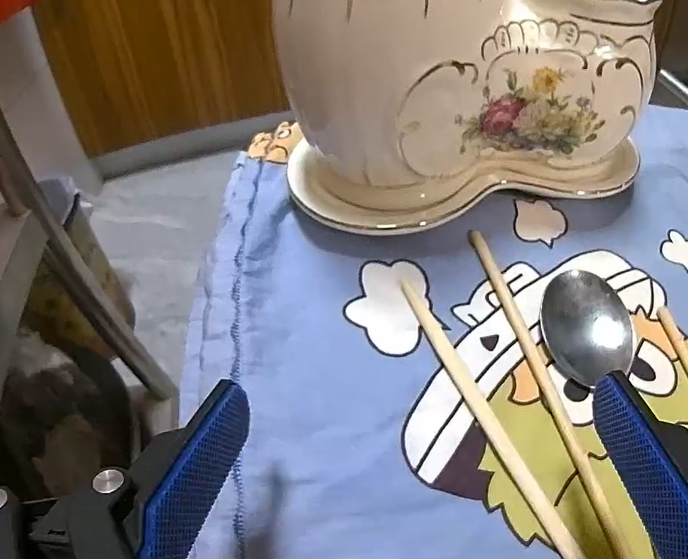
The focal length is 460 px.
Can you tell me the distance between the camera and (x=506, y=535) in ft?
0.419

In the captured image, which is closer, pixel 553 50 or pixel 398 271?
pixel 553 50

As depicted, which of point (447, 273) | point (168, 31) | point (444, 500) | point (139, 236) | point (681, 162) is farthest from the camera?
point (139, 236)

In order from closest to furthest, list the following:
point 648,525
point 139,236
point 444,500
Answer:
point 648,525
point 444,500
point 139,236

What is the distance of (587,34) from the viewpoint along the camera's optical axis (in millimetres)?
141

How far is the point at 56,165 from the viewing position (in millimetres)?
942

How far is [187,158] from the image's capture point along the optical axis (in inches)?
46.61

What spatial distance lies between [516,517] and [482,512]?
0.038ft

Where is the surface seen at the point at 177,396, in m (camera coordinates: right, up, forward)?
(-0.248, -0.170, 0.638)

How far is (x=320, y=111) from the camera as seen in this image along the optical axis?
6.48 inches

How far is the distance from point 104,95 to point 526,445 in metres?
1.185

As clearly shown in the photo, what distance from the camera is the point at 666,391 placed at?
0.485 feet

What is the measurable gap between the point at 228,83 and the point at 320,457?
3.486 ft

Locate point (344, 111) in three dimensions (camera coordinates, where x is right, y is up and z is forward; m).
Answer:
(-0.001, 0.059, 0.158)

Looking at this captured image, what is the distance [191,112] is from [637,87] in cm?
110.8

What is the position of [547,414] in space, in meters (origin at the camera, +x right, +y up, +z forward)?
(0.073, -0.051, 0.153)

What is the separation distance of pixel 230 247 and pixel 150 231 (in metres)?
0.919

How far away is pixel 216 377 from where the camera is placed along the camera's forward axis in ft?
0.567

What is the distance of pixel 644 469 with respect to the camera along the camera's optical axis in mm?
75

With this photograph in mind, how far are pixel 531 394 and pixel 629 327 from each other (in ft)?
0.166

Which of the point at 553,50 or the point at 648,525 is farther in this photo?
the point at 553,50

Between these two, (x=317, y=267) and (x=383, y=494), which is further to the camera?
(x=317, y=267)

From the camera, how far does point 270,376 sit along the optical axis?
0.174 metres
